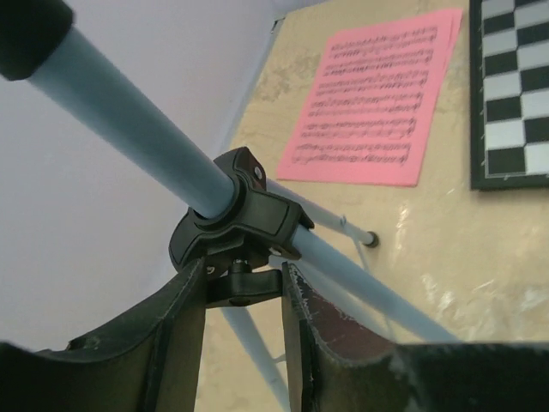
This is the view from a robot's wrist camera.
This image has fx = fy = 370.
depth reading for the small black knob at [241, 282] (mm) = 144
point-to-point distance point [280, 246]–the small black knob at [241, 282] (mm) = 21
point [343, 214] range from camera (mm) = 488
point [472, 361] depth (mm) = 33
